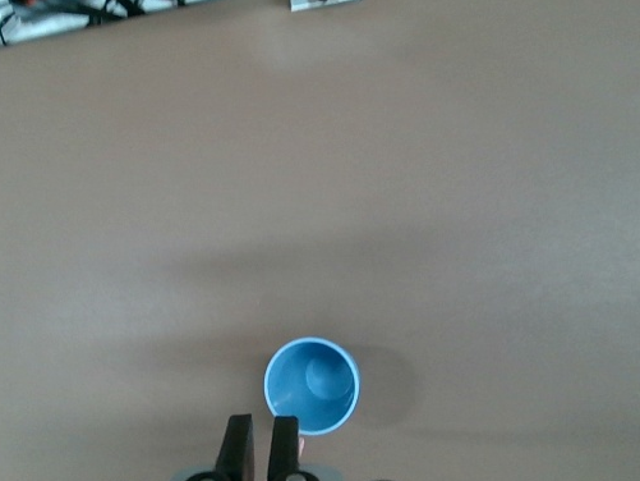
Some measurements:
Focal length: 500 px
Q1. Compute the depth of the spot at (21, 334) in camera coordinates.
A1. Approximately 57.5 cm

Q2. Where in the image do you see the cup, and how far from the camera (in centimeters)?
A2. (312, 388), 49.6 cm

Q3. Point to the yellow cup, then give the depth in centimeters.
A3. Not in the image

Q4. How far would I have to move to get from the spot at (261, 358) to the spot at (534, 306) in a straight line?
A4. Approximately 27.8 cm

